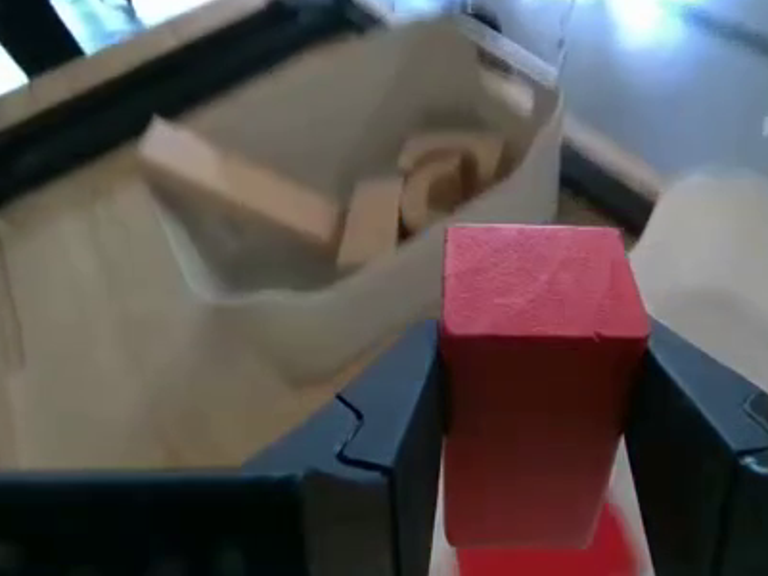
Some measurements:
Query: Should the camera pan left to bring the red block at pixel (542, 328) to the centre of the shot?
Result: no
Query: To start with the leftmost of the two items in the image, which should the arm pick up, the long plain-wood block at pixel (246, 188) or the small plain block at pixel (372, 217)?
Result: the long plain-wood block
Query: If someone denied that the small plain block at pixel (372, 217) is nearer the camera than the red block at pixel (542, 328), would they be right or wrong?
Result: right
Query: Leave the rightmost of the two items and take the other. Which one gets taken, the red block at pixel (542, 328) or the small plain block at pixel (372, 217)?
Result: the small plain block
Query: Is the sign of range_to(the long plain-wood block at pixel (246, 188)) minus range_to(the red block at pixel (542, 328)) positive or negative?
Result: positive
